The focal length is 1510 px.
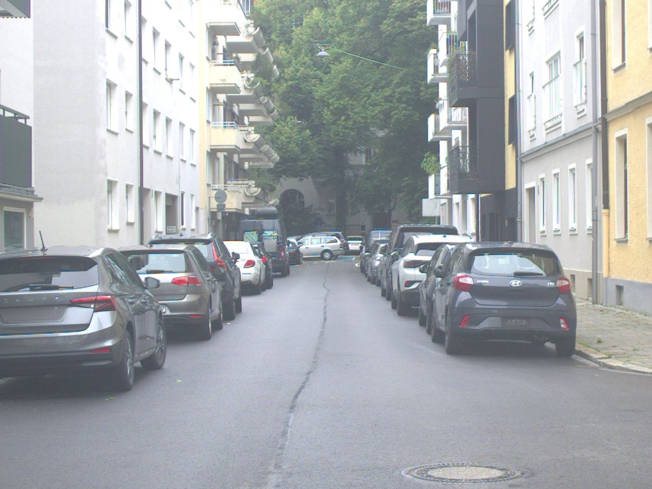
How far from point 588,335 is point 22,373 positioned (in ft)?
35.0

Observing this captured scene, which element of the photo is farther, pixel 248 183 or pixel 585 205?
pixel 248 183

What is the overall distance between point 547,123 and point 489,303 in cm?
2185

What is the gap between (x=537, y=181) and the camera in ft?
142

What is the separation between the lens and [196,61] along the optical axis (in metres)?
62.2

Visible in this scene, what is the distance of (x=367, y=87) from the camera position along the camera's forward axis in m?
77.1

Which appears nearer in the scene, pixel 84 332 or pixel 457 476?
pixel 457 476

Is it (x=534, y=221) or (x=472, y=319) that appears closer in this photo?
(x=472, y=319)

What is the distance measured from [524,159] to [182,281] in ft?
82.8

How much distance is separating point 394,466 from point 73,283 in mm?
5848

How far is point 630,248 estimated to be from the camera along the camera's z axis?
1169 inches

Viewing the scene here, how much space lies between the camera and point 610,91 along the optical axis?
3140 centimetres

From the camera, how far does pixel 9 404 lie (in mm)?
14480

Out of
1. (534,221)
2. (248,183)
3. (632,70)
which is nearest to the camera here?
(632,70)

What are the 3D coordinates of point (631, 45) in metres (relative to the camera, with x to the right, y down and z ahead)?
(5.99, -3.87, 29.71)

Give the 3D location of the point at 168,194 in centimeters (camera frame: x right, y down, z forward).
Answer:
(-542, -172, 5221)

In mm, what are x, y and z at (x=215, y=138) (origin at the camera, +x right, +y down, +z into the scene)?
(-4918, -4703, 67411)

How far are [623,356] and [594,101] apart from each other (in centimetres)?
1491

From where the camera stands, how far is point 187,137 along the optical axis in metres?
57.8

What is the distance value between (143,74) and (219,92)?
2026 cm

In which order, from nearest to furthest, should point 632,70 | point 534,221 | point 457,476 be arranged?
point 457,476
point 632,70
point 534,221

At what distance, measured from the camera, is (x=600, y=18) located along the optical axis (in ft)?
108

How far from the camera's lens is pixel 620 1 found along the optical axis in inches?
1198
